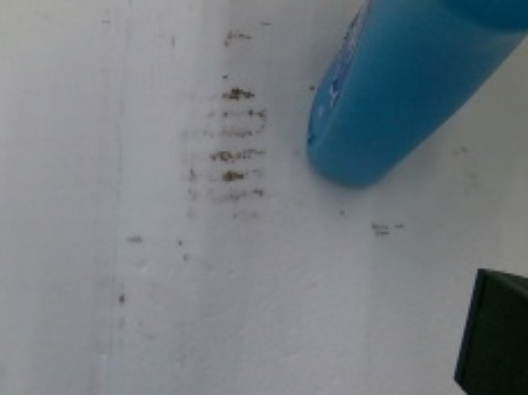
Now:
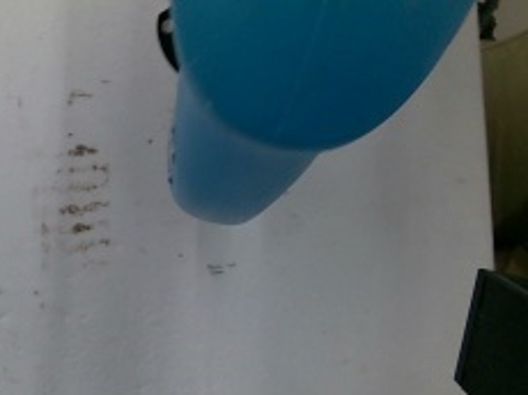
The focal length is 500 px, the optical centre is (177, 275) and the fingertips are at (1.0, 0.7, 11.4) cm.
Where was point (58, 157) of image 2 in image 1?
[211, 100]
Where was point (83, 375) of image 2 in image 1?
[227, 336]
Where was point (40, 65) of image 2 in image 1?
[196, 4]
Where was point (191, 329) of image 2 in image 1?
[351, 294]
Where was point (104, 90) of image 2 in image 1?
[264, 32]
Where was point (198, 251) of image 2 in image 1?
[362, 208]
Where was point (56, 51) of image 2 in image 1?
out of view
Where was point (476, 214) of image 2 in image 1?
out of view
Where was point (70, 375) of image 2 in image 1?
[212, 335]
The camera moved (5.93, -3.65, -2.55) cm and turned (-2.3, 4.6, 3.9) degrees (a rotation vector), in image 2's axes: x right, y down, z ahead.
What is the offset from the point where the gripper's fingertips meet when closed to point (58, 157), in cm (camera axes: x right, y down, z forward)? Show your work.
Match in image 1: (211, 100)
Lens distortion: small
Corrected for the turn = (211, 100) rotated by (2.3, -4.6, -3.9) degrees = (158, 77)
Disparity in x = 158 - 58 = 100 px
Pixels from centre = 158 - 177 = -19 px
Depth = (focal length × move right - pixels from centre × move ahead) / disparity = (500 × 5.93 - (-19) × (-2.55)) / 100 = (2965 - 48.45) / 100 = 2916.55 / 100 = 29.2 cm
Right of the camera = (x - centre x) × depth / focal length = (58 - 177) × 29.2 / 500 = -6.9 cm
Down from the camera = (y - centre y) × depth / focal length = (157 - 275) × 29.2 / 500 = -6.9 cm
From the fingertips = (right, down, depth) - fingertips = (-6.9, -6.9, 29.2) - (1.0, 0.7, 11.4) = (-7.9, -7.6, 17.8) cm
Between the fingers? no
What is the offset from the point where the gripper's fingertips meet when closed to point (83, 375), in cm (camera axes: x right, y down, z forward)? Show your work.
Match in image 1: (227, 336)
Lens distortion: small
Corrected for the turn = (227, 336) rotated by (2.3, -4.6, -3.9) degrees = (190, 313)
Disparity in x = 190 - 83 = 107 px
Pixels from centre = 190 - 177 = 13 px
Depth = (focal length × move right - pixels from centre × move ahead) / disparity = (500 × 5.93 - 13 × (-2.55)) / 107 = (2965 - (-33.15)) / 107 = 2998.15 / 107 = 28.0 cm
Right of the camera = (x - centre x) × depth / focal length = (83 - 177) × 28.0 / 500 = -5.3 cm
Down from the camera = (y - centre y) × depth / focal length = (375 - 275) × 28.0 / 500 = 5.6 cm
From the fingertips = (right, down, depth) - fingertips = (-5.3, 5.6, 28.0) - (1.0, 0.7, 11.4) = (-6.3, 4.9, 16.6) cm
Between the fingers? no
